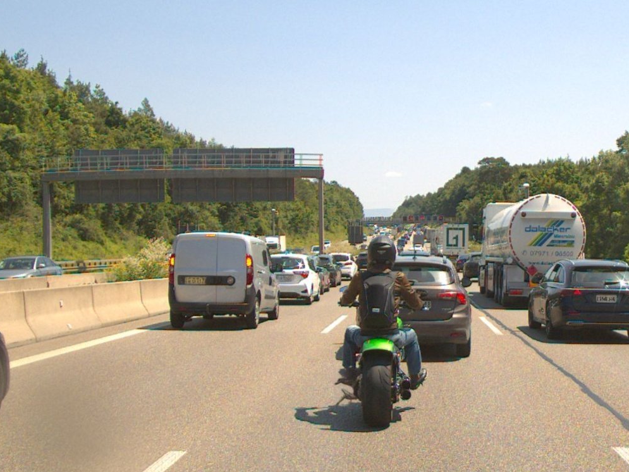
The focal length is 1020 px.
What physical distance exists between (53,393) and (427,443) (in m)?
4.78

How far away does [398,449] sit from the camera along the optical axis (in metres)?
7.96

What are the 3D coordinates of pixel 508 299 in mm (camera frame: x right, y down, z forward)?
(5942, 1861, 30873)

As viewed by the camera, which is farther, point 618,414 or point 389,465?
point 618,414

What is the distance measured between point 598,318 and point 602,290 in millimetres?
506

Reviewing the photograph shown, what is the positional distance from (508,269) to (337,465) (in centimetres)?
2349

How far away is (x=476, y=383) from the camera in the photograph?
1210 centimetres

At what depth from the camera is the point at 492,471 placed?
7.14 meters

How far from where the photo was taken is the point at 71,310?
19.6 meters

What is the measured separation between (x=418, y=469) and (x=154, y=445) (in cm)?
228

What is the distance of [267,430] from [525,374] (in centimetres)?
511

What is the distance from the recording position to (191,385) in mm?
12022

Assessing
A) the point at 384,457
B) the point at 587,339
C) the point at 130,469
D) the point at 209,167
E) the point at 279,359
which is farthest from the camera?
the point at 209,167

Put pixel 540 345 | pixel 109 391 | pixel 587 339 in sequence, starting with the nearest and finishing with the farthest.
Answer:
pixel 109 391, pixel 540 345, pixel 587 339

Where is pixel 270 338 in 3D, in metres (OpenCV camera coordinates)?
(-0.78, 1.77, 18.59)

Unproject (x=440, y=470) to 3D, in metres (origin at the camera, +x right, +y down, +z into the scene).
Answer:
(0.89, 1.59, 7.19)

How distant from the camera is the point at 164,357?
1517cm

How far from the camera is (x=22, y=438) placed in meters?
8.68

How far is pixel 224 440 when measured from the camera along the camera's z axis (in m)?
8.44

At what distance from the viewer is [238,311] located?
67.6 ft

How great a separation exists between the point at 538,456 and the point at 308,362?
23.4ft

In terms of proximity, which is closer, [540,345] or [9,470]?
[9,470]

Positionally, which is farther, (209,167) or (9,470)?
(209,167)
